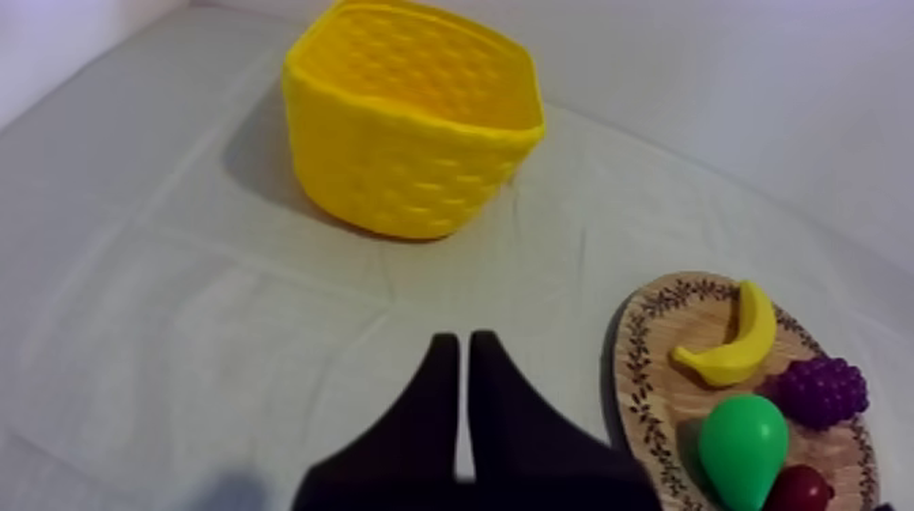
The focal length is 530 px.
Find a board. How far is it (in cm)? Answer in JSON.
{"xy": [641, 394], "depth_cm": 35.6}
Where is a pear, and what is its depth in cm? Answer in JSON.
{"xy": [743, 443], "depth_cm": 29.7}
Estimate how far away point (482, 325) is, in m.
0.38
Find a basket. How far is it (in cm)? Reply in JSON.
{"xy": [408, 184], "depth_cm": 35.6}
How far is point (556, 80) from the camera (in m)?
0.66
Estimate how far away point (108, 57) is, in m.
0.48
